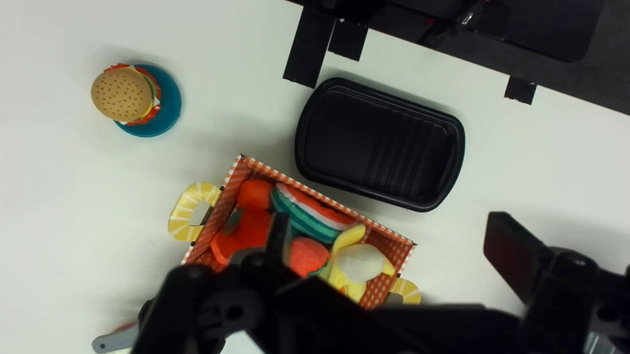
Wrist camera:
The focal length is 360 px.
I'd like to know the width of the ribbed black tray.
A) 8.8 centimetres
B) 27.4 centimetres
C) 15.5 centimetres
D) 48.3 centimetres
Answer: C)
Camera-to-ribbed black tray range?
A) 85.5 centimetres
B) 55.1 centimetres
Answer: B)
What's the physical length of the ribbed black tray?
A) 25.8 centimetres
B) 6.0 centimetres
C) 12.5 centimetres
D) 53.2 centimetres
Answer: A)
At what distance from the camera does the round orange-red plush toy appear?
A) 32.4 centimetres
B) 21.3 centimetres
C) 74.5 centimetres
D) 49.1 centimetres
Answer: D)
